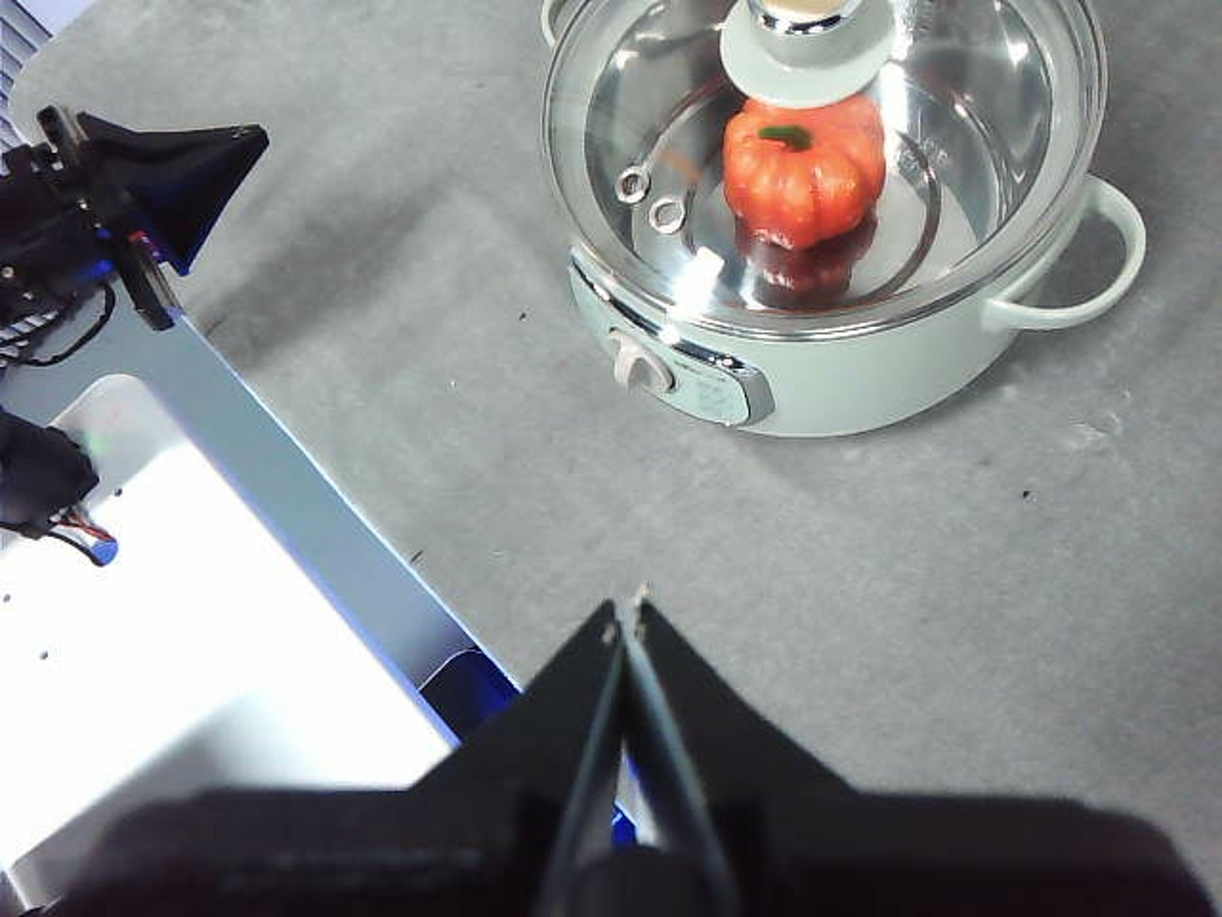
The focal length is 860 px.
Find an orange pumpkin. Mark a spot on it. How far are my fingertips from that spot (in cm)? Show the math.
Where the fingertips would meet: pixel (625, 621), depth ~ 13.4 cm
Orange pumpkin: pixel (802, 170), depth ~ 39.9 cm
Ahead = object depth - fingertip depth = 39.9 - 13.4 = 26.5 cm
Right of the fingertips ~ 8.2 cm
Down from the fingertips ~ -15.8 cm
Distance = sqrt(ahead**2 + right**2 + down**2) = sqrt(26.5**2 + 8.2**2 + (-15.8)**2) = 31.9 cm
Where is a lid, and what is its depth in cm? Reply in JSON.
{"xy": [955, 115], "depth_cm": 44.5}
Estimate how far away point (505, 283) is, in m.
0.538
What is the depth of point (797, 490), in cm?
46.2
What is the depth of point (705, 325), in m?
0.355
